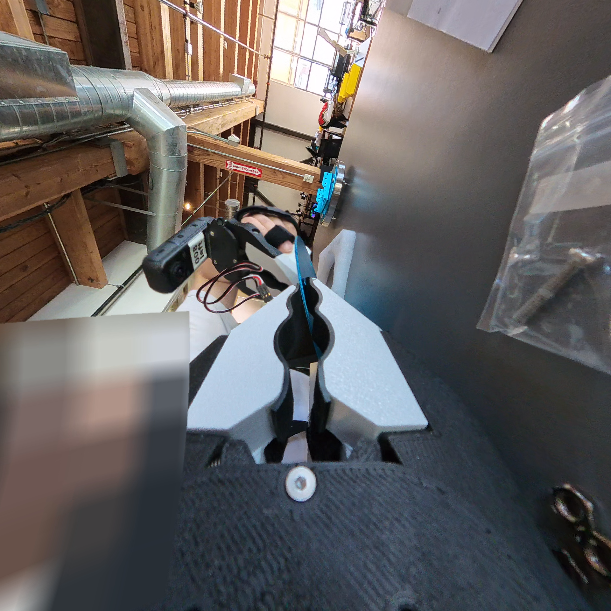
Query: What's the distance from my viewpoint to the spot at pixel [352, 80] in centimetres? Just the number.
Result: 294.0
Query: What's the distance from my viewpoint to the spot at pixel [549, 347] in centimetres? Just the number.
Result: 6.4
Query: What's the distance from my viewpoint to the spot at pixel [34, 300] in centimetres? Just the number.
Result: 244.6
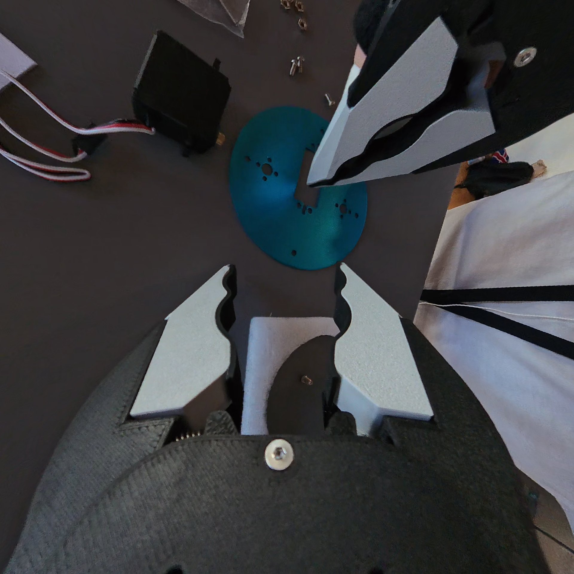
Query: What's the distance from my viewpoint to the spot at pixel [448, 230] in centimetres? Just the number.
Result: 33.3
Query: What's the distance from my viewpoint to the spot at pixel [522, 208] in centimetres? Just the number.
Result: 28.8
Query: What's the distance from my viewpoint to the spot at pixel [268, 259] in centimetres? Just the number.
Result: 17.1
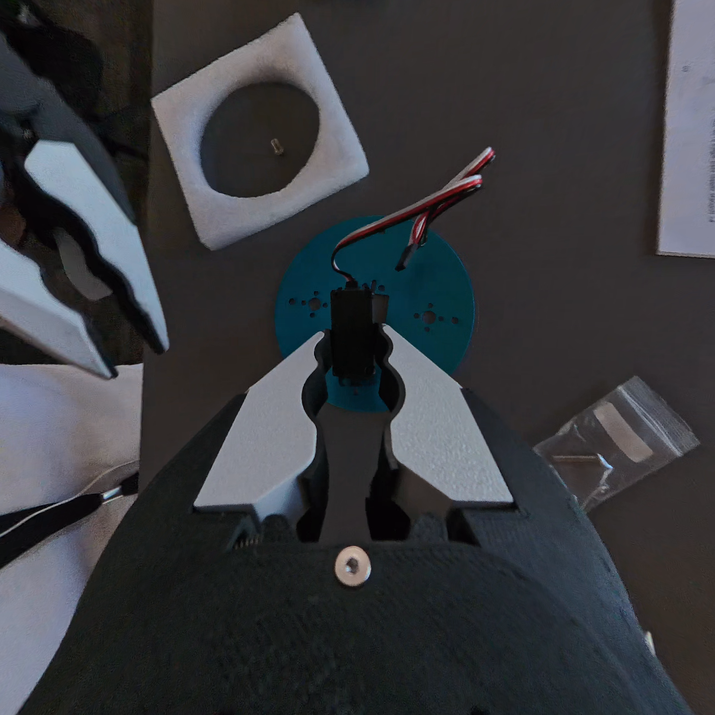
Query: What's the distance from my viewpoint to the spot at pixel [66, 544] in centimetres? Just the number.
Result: 21.6
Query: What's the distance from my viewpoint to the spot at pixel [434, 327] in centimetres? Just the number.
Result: 17.3
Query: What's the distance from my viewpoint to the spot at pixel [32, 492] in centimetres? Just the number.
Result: 20.1
